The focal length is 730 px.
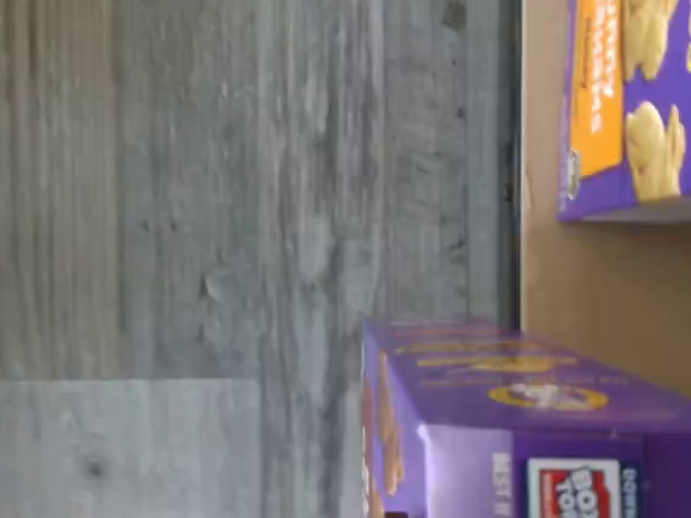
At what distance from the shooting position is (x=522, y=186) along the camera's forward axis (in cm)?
36.0

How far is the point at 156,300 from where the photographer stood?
1.388 feet

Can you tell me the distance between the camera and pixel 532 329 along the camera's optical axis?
1.173ft

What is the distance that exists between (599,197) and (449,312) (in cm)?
14.8

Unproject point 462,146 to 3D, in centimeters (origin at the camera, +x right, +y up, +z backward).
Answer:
(6.8, 6.6, -42.6)

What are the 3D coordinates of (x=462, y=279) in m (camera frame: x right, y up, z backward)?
(0.068, -0.012, -0.426)

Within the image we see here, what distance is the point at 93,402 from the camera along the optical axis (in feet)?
1.388

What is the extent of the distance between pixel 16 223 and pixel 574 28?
12.58 inches

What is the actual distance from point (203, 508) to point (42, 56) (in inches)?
10.95

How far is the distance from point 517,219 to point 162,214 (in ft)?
0.662

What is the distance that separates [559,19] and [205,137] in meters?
0.202

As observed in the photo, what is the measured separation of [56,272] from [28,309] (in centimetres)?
2.7

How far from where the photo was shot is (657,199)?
0.796 feet

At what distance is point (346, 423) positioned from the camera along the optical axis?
1.390 ft

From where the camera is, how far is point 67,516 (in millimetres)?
423

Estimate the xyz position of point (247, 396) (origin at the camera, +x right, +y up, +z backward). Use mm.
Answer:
(-57, -80, -423)

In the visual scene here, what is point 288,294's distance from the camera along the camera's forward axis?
0.424 meters

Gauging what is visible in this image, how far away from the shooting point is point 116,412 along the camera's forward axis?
1.388ft
